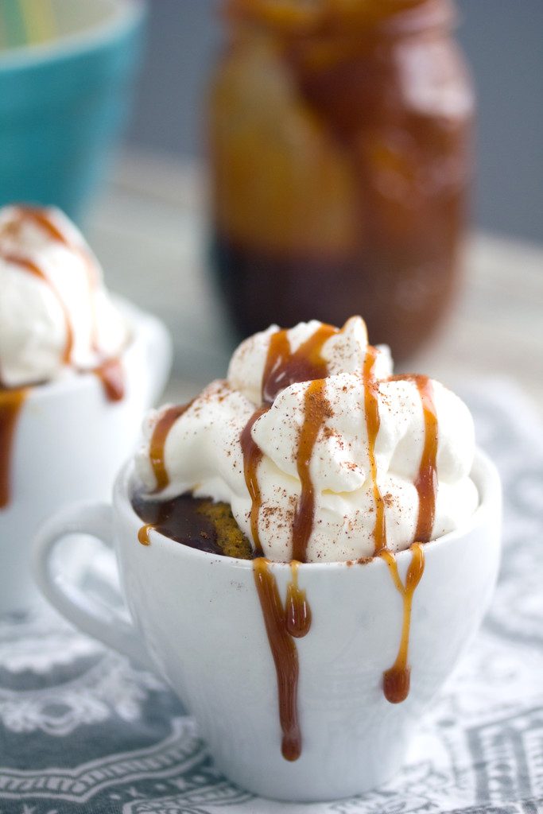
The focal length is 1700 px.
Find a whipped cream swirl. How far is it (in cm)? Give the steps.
Location: (319, 446)
Endpoints: (145, 427), (471, 463)
Size in the image = √((471 − 145)² + (463 − 427)²) = 328 px
True size ≈ 7.4 cm
Distance = focal length × true size / size in the image = 1700 × 7.4 / 328 = 38.4 cm
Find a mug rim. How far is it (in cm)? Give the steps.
Location: (478, 518)
Endpoints: (116, 512), (498, 512)
Size in the image = 498 − 116 = 382 px
True size ≈ 8.9 cm
Distance = focal length × true size / size in the image = 1700 × 8.9 / 382 = 39.6 cm
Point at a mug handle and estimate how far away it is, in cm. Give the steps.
Location: (73, 594)
Endpoints: (57, 514), (145, 668)
Size in the image = √((145 − 57)² + (668 − 514)²) = 177 px
True size ≈ 4.4 cm
Distance = focal length × true size / size in the image = 1700 × 4.4 / 177 = 42.3 cm
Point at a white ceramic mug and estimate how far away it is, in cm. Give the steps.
Location: (334, 651)
Endpoints: (44, 592), (454, 661)
Size in the image = √((454 − 44)² + (661 − 592)²) = 416 px
True size ≈ 9.5 cm
Distance = focal length × true size / size in the image = 1700 × 9.5 / 416 = 38.8 cm
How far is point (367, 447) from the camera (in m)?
0.38
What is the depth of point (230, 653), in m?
0.38
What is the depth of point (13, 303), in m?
0.47
